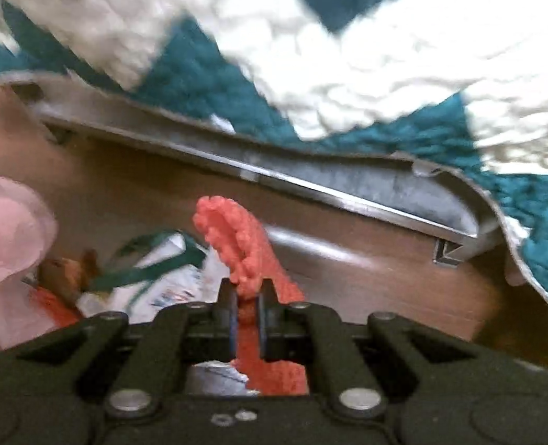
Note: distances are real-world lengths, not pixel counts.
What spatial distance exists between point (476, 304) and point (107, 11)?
0.501 metres

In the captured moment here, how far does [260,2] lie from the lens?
16.1cm

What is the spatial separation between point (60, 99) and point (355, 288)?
0.423 meters

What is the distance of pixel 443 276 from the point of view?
18.19 inches

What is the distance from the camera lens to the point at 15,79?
1.015ft

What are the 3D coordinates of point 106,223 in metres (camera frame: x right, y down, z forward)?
(-0.217, 0.003, 0.475)

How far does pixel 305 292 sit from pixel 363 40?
0.336 meters

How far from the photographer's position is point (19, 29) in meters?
0.225

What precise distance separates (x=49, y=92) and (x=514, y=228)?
20.55 inches

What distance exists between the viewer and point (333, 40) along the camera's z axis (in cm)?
17.0

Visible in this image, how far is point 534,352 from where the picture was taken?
42.4 centimetres

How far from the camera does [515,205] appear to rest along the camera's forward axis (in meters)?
0.272

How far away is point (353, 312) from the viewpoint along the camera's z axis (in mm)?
449

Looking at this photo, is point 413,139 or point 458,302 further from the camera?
point 458,302

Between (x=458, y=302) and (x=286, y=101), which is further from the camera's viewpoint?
(x=458, y=302)

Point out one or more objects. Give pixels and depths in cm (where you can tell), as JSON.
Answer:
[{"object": "grey rail", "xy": [307, 181], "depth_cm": 38.3}, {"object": "quilt", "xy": [307, 13], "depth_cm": 16.0}, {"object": "red cloth", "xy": [238, 243]}]

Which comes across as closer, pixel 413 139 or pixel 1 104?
pixel 413 139

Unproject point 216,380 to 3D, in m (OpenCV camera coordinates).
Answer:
(-0.061, 0.174, 0.401)
